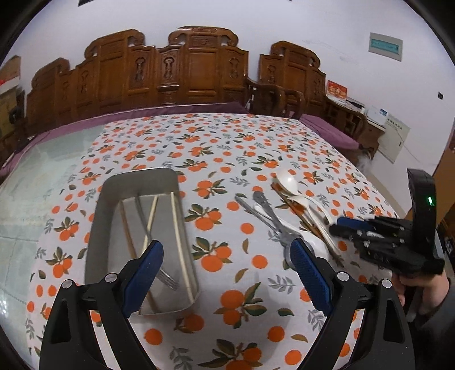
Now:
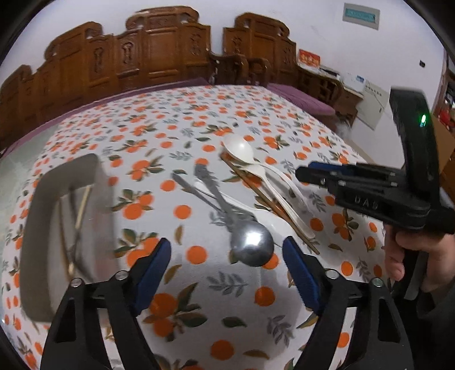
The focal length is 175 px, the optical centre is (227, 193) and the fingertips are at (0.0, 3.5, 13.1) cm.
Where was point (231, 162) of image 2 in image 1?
[281, 192]
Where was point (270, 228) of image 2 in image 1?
[312, 245]
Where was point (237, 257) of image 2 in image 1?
[288, 265]
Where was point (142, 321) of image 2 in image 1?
[214, 312]
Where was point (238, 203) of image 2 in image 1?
[290, 226]
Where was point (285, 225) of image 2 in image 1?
[321, 244]
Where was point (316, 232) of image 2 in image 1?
[342, 251]
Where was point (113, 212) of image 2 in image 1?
[184, 222]
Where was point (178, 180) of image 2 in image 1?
[241, 202]
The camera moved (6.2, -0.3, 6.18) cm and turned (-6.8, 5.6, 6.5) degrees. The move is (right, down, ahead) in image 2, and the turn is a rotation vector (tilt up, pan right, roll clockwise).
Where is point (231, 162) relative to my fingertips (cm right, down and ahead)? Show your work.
In image 1: (281, 192)
Lens distortion: small
Corrected for the turn = (281, 192) rotated by (6.8, -5.6, -6.5) degrees = (262, 166)
Disparity in x = 262 - 231 = 31 px
Pixels from centre = 262 - 227 = 35 px
Depth = (focal length × move right - pixels from centre × move ahead) / disparity = (175 × 6.2 - 35 × 6.18) / 31 = (1085 - 216.3) / 31 = 868.7 / 31 = 28.0 cm
Right of the camera = (x - centre x) × depth / focal length = (231 - 227) × 28.0 / 175 = 0.6 cm
Down from the camera = (y - centre y) × depth / focal length = (162 - 193) × 28.0 / 175 = -5.0 cm
From the fingertips = (right, down, depth) - fingertips = (0.6, -5.0, 28.0) - (0.0, 3.5, 13.1) = (0.6, -8.5, 14.9) cm
Between the fingers? no
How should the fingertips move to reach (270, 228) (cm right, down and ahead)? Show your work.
In image 1: (312, 245)
Lens distortion: too large to triangulate
Estimated depth ≈ 18.8 cm
Right of the camera ≈ 4.8 cm
Down from the camera ≈ 3.9 cm
From the fingertips = (right, down, depth) - fingertips = (4.8, 3.9, 18.8) - (0.0, 3.5, 13.1) = (4.8, 0.4, 5.7) cm
Between the fingers? no
